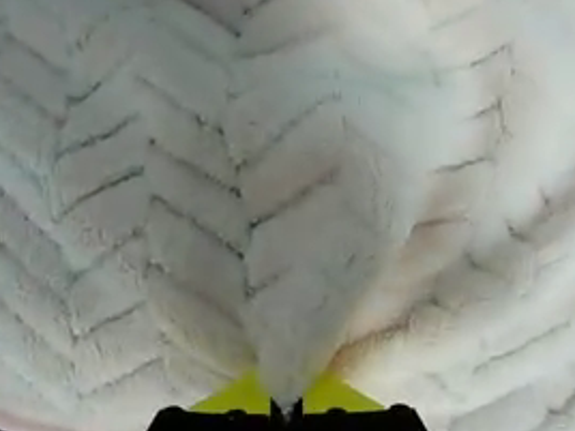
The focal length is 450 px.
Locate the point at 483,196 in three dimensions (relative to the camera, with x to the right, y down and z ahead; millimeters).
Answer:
(50, -5, 109)

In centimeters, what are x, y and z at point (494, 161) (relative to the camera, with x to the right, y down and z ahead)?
(5.4, -1.4, 10.9)

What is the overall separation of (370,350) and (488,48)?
0.087 metres

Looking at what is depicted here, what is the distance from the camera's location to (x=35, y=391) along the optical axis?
0.342ft

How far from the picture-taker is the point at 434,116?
109 mm

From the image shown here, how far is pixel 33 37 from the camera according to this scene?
11.3 centimetres

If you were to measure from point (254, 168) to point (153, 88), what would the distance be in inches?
1.36

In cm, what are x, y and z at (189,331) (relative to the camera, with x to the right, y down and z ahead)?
(-2.4, 2.8, 10.6)

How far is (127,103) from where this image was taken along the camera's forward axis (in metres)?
0.111

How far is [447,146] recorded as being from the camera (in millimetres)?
109

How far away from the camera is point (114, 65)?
11.2cm

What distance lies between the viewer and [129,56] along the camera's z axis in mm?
112

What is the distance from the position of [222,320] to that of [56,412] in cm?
5.6

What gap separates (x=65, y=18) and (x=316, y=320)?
111 mm

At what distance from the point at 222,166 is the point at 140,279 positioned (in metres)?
0.035

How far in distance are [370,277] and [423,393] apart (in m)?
0.034

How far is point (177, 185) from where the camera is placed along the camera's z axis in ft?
0.357

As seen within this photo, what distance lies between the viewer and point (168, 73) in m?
0.112
